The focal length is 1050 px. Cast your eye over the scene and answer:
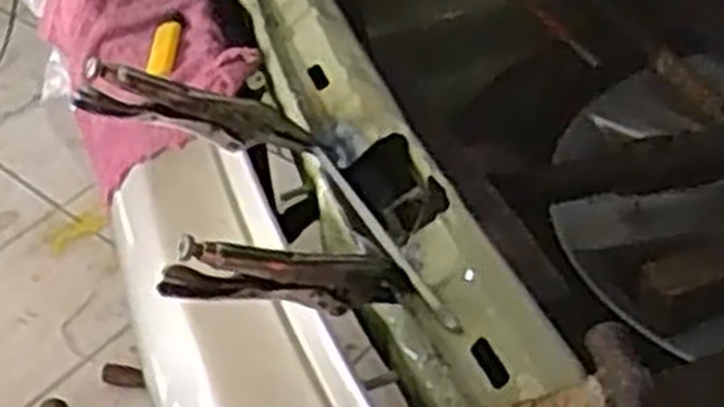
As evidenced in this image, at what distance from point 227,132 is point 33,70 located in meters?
1.592

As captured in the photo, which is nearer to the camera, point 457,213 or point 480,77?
point 457,213

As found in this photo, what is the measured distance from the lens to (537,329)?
51.8 cm

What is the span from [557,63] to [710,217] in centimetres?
25.8

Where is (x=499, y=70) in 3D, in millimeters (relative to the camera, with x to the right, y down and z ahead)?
(141, -136, 1070)

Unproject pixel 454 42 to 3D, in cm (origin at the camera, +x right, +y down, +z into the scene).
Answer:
(9.7, -16.8, 108.6)

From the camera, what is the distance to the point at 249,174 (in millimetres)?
702

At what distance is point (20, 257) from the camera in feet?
5.504

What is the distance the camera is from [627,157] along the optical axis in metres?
0.793

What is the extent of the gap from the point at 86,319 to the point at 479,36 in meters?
0.778

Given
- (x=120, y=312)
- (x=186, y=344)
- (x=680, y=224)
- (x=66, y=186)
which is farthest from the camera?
(x=66, y=186)

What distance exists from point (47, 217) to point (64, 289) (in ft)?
0.648

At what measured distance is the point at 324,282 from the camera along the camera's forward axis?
1.743 ft

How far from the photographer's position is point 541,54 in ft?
3.420

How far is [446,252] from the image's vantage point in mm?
572

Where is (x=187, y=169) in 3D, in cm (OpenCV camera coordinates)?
(-12.5, -2.5, 75.0)

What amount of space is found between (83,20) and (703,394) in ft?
1.949

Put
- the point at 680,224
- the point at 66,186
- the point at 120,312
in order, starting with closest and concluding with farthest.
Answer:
1. the point at 680,224
2. the point at 120,312
3. the point at 66,186

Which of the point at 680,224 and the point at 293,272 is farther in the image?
the point at 680,224

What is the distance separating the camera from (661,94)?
97.2 cm

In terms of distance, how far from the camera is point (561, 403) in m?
0.473

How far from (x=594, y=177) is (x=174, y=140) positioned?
0.315 meters

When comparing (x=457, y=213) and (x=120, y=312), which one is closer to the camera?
(x=457, y=213)
